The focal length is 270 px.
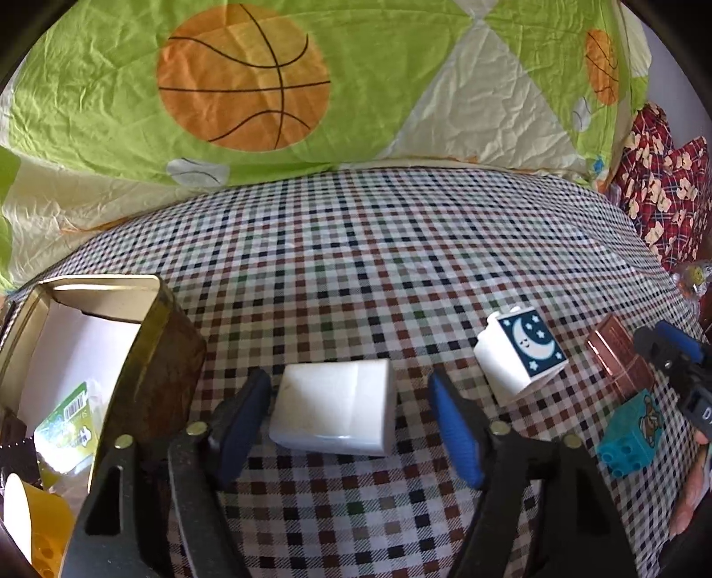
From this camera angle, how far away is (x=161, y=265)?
0.192m

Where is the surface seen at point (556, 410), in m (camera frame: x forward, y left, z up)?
(0.111, -0.117, -0.060)

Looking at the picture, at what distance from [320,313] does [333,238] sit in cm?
7.2

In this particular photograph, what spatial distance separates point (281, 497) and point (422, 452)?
66 millimetres

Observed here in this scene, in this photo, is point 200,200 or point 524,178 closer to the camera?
point 200,200

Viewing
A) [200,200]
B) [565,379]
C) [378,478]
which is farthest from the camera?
[200,200]

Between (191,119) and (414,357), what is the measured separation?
261 millimetres

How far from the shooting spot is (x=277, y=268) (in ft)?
0.605

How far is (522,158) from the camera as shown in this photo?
0.286 m

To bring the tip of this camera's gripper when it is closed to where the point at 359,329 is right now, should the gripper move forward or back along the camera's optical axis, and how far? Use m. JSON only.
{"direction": "forward", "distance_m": 0.021}

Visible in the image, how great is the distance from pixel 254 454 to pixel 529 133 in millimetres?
445

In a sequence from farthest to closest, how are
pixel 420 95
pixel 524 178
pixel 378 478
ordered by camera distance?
pixel 524 178, pixel 420 95, pixel 378 478

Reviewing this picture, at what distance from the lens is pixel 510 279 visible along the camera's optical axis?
174mm

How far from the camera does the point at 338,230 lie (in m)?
0.212

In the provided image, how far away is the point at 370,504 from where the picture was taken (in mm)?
92

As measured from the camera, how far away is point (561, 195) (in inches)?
10.86

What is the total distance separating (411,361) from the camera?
13.8 cm

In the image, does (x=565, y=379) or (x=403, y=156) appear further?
(x=403, y=156)

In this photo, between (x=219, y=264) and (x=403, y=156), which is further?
(x=403, y=156)

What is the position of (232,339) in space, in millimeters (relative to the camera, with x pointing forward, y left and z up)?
(147, 67, -21)

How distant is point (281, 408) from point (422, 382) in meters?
0.070

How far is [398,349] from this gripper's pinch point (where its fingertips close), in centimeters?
3.2

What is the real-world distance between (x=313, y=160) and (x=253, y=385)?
23.6 centimetres

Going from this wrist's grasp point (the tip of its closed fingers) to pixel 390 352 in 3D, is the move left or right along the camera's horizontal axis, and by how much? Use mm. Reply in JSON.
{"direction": "right", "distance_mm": 23}

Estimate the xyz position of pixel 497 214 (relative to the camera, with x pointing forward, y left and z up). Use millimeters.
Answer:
(233, -150, 90)

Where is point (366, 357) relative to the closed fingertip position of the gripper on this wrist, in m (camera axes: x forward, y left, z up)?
(0.010, -0.010, 0.007)

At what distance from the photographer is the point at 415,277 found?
0.177 meters
